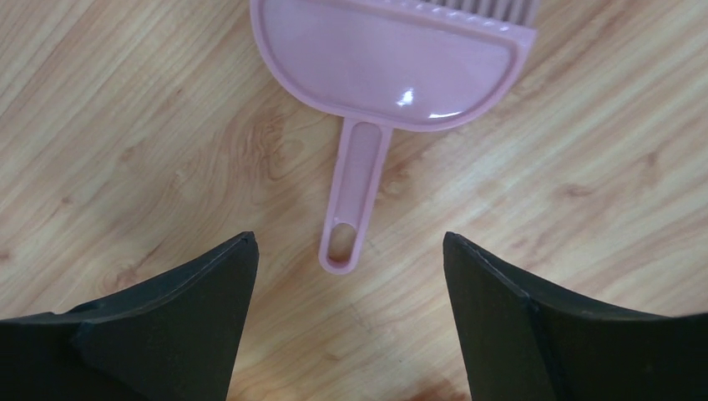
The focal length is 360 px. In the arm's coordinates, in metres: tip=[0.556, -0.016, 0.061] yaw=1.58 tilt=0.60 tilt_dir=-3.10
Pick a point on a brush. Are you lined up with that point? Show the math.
Brush: pixel (392, 67)
Going straight down, the gripper lands at: (341, 214)
Gap right in the image ≈ 0.025 m
Gap up in the image ≈ 0.070 m
Image right, in the arm's axes = (cos(yaw), sin(yaw)) = (cos(1.58), sin(1.58)) = (-0.009, 1.000)
Image up, in the arm's axes = (-sin(yaw), cos(yaw)) = (-1.000, -0.009)
Move = gap right × image right + gap up × image up = 0.025 × (-0.009, 1.000) + 0.070 × (-1.000, -0.009) = (-0.070, 0.024) m
New position = tip + move = (0.556, -0.016) + (-0.070, 0.024) = (0.486, 0.008) m
Length of the move = √((-0.070)² + 0.024²) = 0.074 m
Lined up (within 0.02 m)? 0.074 ≥ 0.02, so no
